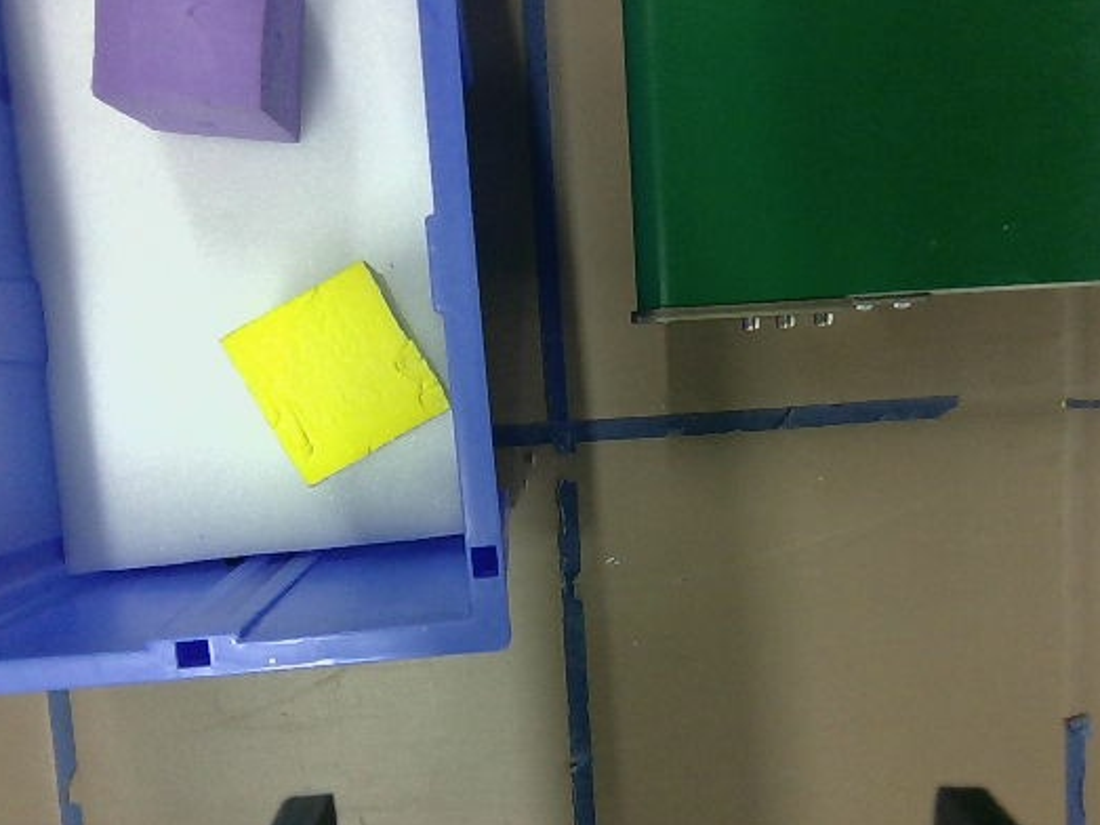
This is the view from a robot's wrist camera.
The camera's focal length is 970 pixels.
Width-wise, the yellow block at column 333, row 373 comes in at six centimetres.
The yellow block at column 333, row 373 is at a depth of thirty-five centimetres.
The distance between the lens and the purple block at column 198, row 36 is thirty-three centimetres.
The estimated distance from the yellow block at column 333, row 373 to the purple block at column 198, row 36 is twelve centimetres.
